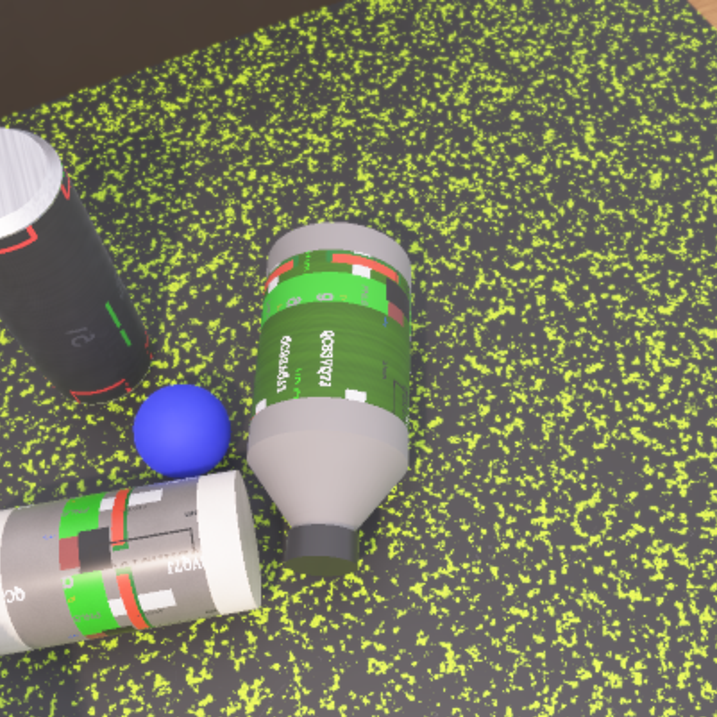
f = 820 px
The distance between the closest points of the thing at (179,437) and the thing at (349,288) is 0.013 meters.
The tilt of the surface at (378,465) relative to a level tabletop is 60 deg.
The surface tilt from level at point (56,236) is 90 deg.
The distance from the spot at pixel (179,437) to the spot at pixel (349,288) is 0.097 meters.
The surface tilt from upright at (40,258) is 0 deg.
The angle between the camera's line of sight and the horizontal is 60 deg.
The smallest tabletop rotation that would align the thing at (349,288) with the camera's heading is 6 deg.
